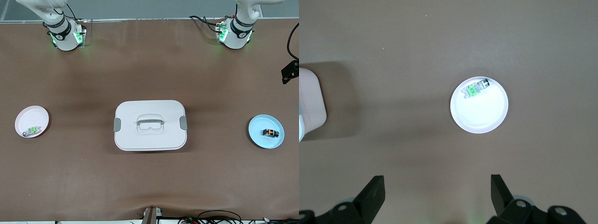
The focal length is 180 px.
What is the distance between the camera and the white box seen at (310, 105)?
It's 52.3 cm away.
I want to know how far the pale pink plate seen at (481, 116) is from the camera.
About 59.9 cm.
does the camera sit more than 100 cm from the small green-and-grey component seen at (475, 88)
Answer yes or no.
no
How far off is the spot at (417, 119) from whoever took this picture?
Approximately 60.9 cm.
